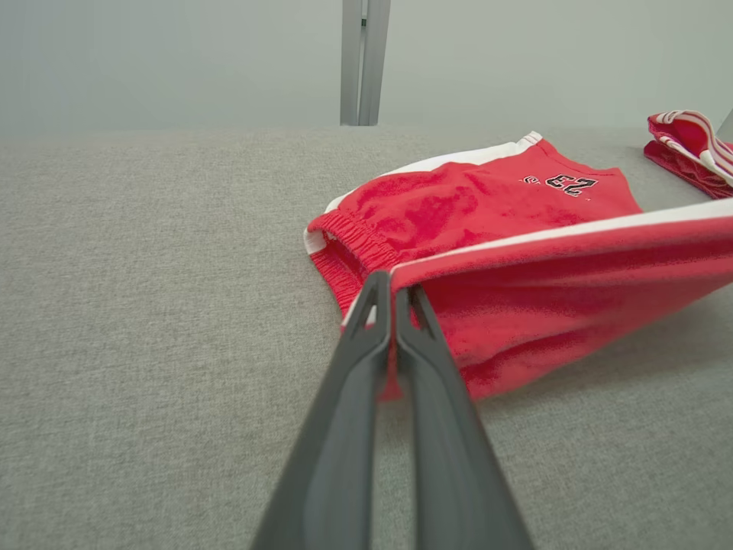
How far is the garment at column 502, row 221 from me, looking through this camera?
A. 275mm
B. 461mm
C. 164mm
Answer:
A
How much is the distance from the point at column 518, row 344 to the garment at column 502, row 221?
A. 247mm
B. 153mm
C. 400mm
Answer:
B
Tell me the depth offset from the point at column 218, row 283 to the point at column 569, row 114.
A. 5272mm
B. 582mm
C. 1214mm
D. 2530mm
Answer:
B
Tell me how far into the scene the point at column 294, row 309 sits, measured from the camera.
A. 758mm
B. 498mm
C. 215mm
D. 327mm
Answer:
C
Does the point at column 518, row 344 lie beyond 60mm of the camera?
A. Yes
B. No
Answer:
A
